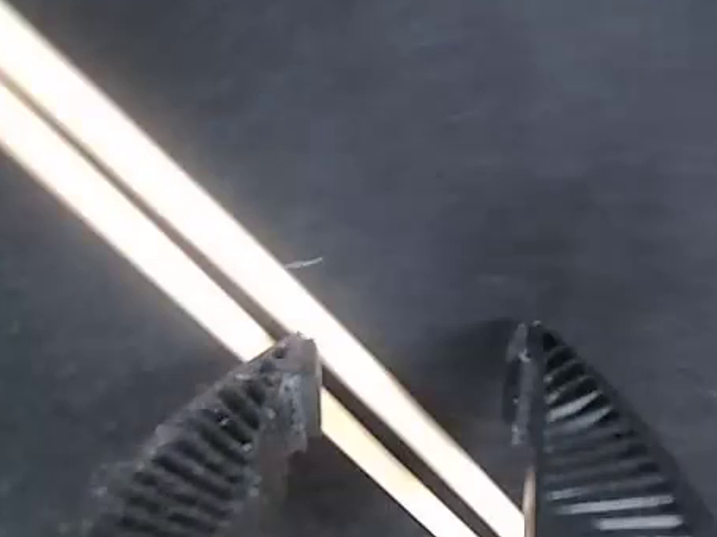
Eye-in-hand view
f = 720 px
> Tell me the distance between the camera and the surface at x=679, y=526. (Unit: cm)
8.3
> Tell me the distance between the camera and the surface at x=87, y=364. (Unit: cm)
13.5
> Tell me the distance between the camera and the surface at x=373, y=81. (Unit: cm)
11.3
> Tell me the distance between the camera and the surface at x=411, y=493. (Unit: cm)
15.0
> Tell me the distance between the camera and the surface at x=700, y=469. (Unit: cm)
15.0
> Tell me the distance between the camera and the surface at x=71, y=138. (Unit: cm)
11.3
> How far from the camera would you say the surface at x=673, y=223 is in cm?
12.5
> Using depth, how far is the surface at x=87, y=364 from the surface at x=679, y=526 in cm?
10.2
